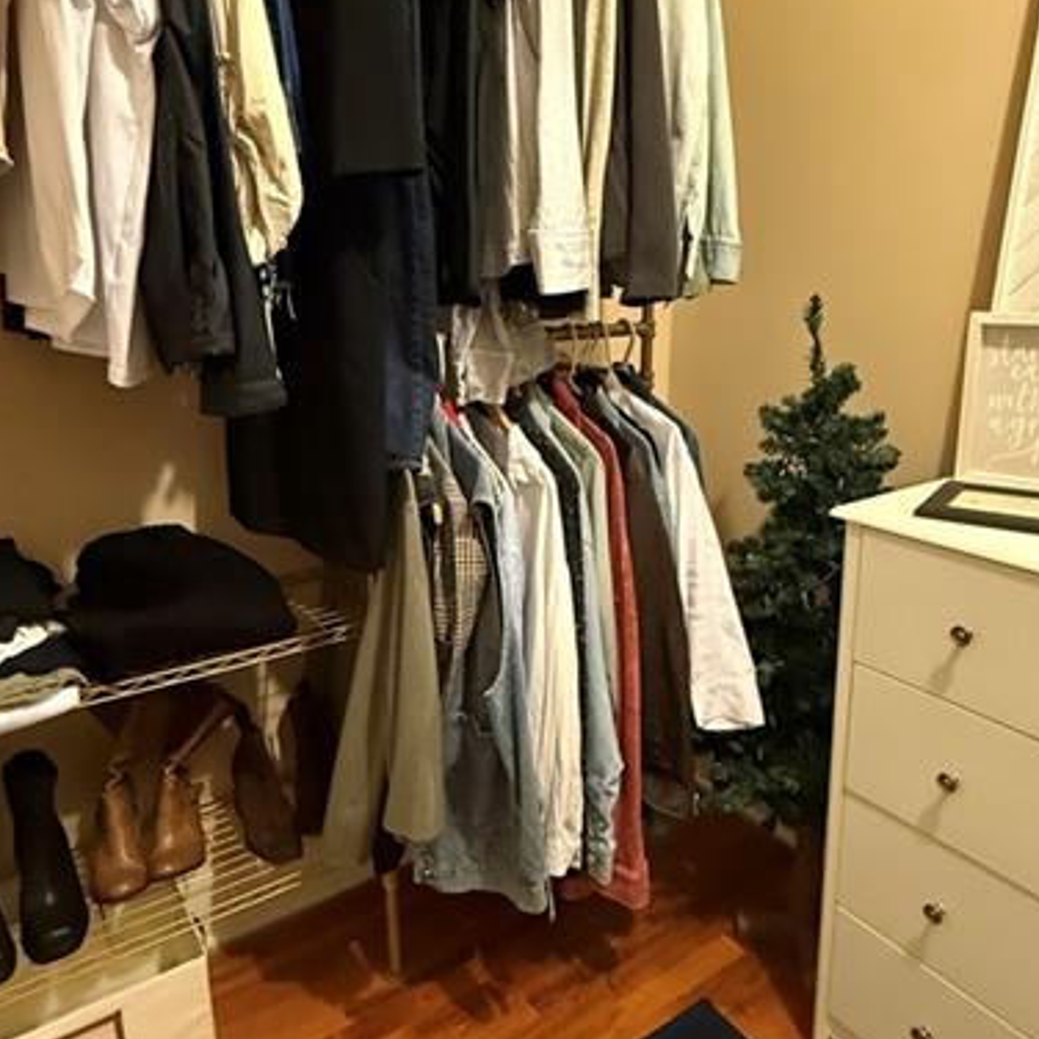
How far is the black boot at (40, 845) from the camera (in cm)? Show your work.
Opposite edges: (33, 748), (57, 962)
Physical size ≈ 31.4 cm
Size in the image = √((57 - 33)² + (962 - 748)²) = 215 px
Focal length ≈ 880 px
Distance = focal length · physical size / size in the image = 880 · 31.4 / 215 = 128.5 cm
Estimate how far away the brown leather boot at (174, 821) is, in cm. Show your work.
Opposite edges: (176, 764), (176, 879)
Physical size ≈ 17.8 cm
Size in the image = 879 - 764 = 115 px
Distance = focal length · physical size / size in the image = 880 · 17.8 / 115 = 136.2 cm
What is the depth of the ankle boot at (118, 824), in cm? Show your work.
Opposite edges: (111, 761), (131, 900)
Physical size ≈ 20.9 cm
Size in the image = √((131 - 111)² + (900 - 761)²) = 140 px
Distance = focal length · physical size / size in the image = 880 · 20.9 / 140 = 131.4 cm
